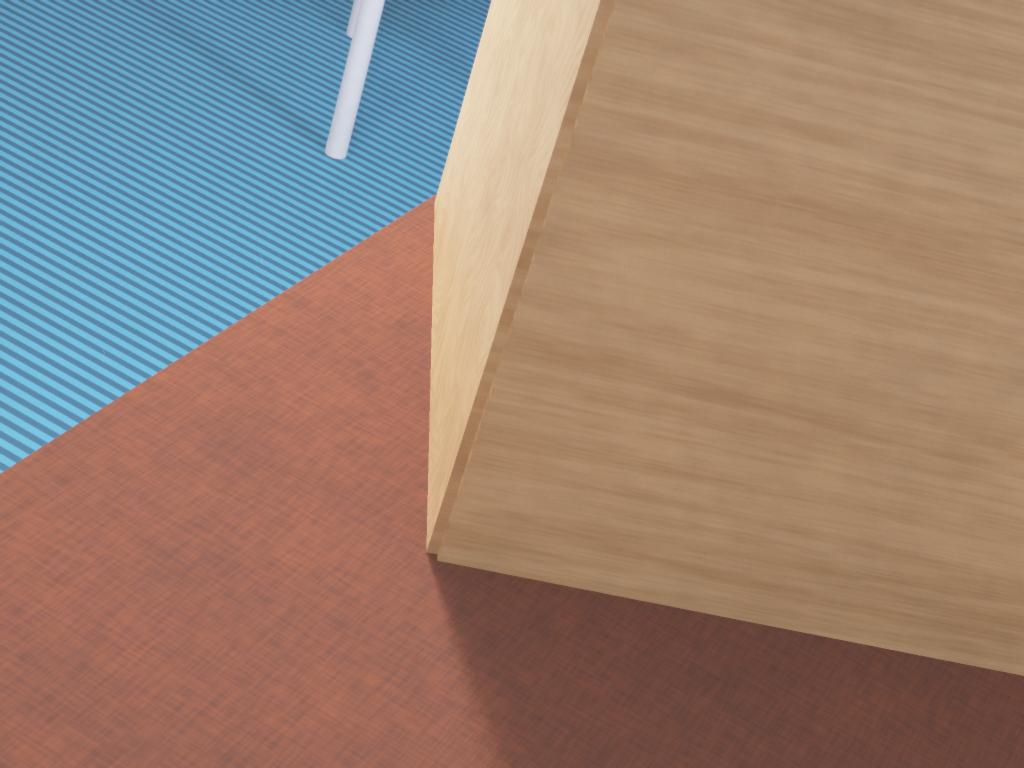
Point [233, 240] or point [585, 12]: which one is nearer the camera? point [585, 12]
How far does the camera sit from point [1015, 679]? [m] 0.703
Could you figure out which of point [249, 420] and point [432, 284] is farther away? point [432, 284]
Between point [733, 243] and point [1015, 690], which is further from where the shot was taken? point [1015, 690]
Kindly provide the distance between point [233, 240] and point [733, 243]. [m] 1.681
What's the distance between point [585, 12] and point [249, 420]? [m] 0.215
